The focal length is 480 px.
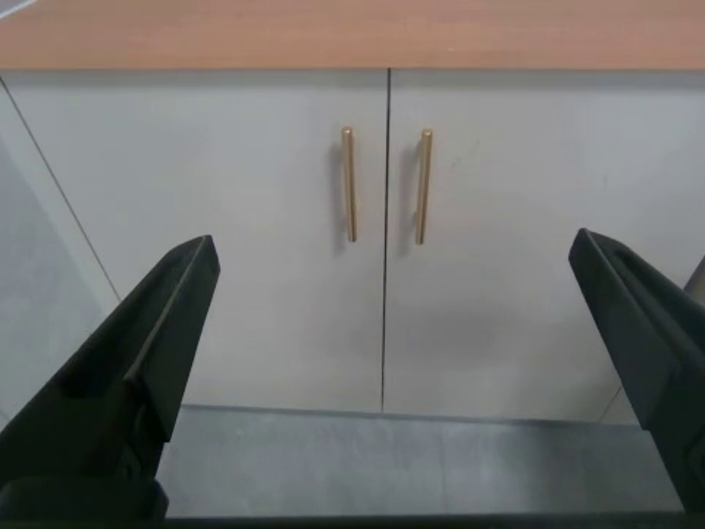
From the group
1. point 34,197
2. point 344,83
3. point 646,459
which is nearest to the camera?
point 344,83

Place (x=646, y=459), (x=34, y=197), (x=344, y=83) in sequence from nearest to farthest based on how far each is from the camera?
(x=344, y=83) → (x=34, y=197) → (x=646, y=459)

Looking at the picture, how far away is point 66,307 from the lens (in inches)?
27.09

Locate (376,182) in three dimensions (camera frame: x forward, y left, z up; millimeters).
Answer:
(551, -28, 93)

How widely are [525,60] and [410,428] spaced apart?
81.8cm

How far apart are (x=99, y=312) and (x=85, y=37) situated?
1.386 feet

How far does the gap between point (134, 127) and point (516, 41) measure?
40.6 cm

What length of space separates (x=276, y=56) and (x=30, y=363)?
1.675 feet

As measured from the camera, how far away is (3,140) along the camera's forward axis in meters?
0.560

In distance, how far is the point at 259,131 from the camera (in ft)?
1.695

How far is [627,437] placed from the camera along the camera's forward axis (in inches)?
39.25

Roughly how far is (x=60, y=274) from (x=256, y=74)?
0.422 metres

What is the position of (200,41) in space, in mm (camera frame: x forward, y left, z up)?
(479, 151, 221)

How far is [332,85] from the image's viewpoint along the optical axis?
0.474 metres

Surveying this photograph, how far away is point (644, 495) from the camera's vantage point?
0.911 meters

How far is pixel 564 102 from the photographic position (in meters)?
0.467

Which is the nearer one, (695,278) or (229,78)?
(229,78)

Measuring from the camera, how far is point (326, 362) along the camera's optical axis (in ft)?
2.700

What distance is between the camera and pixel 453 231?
0.594m

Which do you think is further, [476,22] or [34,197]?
[34,197]

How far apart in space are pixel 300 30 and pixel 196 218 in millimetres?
261

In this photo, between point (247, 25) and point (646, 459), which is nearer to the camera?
point (247, 25)

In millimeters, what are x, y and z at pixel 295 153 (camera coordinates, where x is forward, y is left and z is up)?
(532, 62, 122)
